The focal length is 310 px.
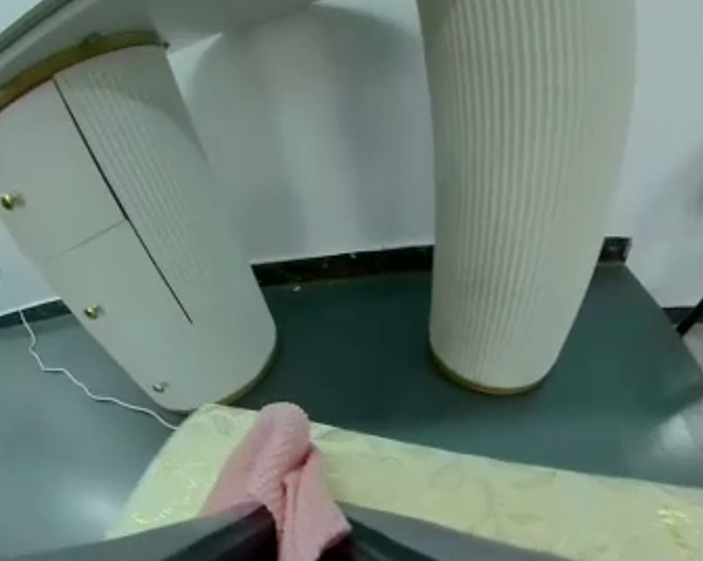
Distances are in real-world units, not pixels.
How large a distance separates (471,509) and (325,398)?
59.4 cm

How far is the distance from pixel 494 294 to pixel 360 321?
430 millimetres

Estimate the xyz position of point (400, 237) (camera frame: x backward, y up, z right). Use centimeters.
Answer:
(-97.5, 13.0, 14.8)

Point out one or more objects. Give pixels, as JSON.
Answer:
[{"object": "pink cloth", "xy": [285, 551]}]

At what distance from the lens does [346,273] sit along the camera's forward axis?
1.049 metres

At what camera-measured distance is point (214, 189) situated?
583 millimetres

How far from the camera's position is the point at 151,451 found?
0.573 metres

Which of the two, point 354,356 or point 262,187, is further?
point 262,187

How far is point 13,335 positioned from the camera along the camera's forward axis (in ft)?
3.874

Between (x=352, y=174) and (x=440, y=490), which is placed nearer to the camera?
(x=440, y=490)

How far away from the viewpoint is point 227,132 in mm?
801

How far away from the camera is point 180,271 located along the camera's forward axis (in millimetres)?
500

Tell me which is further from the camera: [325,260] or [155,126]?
[325,260]

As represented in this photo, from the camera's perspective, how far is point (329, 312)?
3.013 feet

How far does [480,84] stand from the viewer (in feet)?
1.176

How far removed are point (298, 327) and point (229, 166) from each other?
1.659 feet

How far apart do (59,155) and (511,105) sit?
56.8 centimetres

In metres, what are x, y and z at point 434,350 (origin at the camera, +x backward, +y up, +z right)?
(-0.704, -0.153, 0.190)
